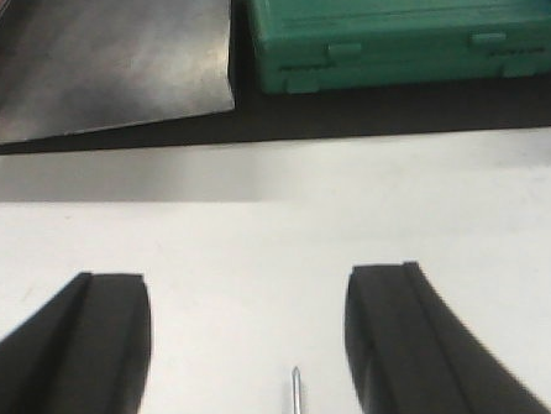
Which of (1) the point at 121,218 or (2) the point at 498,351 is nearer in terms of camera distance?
(2) the point at 498,351

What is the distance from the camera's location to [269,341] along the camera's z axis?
1.663 feet

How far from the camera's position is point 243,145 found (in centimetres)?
68.9

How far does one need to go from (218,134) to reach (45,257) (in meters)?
0.230

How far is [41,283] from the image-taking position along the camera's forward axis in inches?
21.65

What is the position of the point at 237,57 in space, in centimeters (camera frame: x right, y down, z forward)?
(-4.4, -17.8, 71.5)

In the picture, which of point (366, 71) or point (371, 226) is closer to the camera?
point (371, 226)

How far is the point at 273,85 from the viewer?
678mm

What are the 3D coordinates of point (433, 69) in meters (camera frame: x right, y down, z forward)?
(0.177, -0.154, 0.686)

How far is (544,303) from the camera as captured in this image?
0.533m

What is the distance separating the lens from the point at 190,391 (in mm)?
476

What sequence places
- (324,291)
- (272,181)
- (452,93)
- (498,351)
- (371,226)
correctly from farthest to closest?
(452,93) > (272,181) > (371,226) > (324,291) > (498,351)

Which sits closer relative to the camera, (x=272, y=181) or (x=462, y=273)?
(x=462, y=273)

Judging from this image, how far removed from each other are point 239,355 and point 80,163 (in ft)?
0.990

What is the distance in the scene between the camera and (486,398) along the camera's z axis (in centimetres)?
8.3

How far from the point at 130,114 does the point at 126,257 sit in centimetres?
14.4

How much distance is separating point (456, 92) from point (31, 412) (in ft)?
2.248

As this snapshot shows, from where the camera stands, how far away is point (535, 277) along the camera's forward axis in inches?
21.76

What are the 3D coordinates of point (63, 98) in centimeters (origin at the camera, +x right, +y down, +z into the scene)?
(-23.1, -11.8, 65.1)

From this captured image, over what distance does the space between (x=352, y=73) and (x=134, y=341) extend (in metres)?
0.612

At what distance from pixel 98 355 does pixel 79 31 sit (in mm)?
749

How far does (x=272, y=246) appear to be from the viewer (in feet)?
1.900

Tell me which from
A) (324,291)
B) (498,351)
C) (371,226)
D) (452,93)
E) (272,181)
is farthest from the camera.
(452,93)
